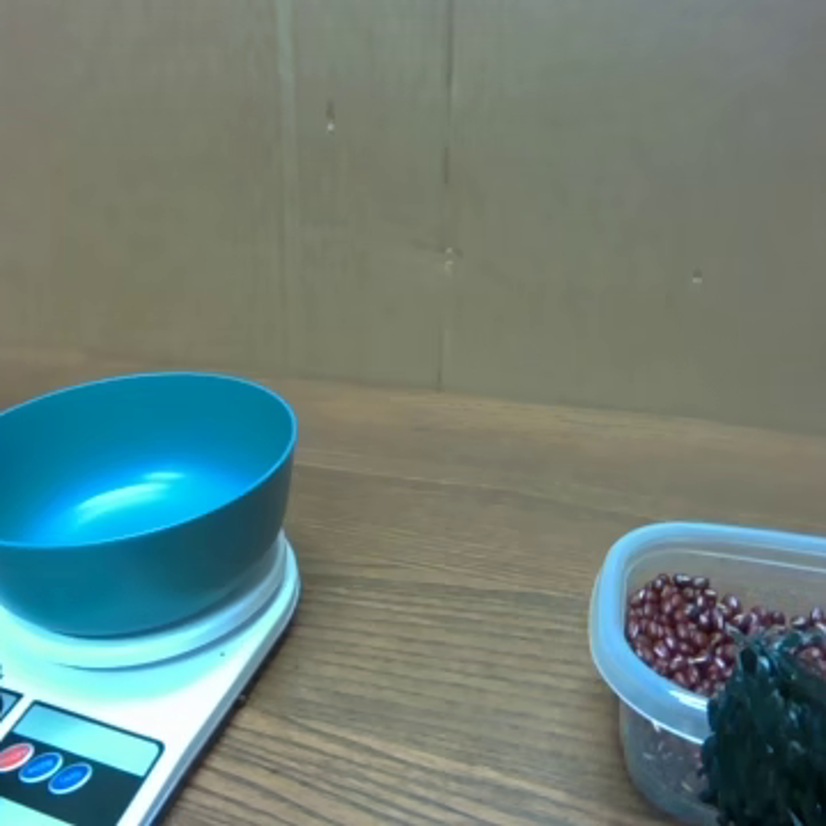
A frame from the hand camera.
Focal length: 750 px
(1) 16 cm forward along the gripper axis — would that still leave it short of the deep blue round bowl at (108, 494)? (yes/no)
Solution: Yes
(2) To line the hand up with the white square scale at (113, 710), how far left or right, and how far up or down, in centimetres?
Solution: 11 cm to the left, 17 cm down
(3) I need to center on the deep blue round bowl at (108, 494). Shift left or right?
Solution: Left
(4) How far in the gripper's pointing direction does the white square scale lie beyond the fingertips, in centimetres?
Solution: Approximately 16 cm
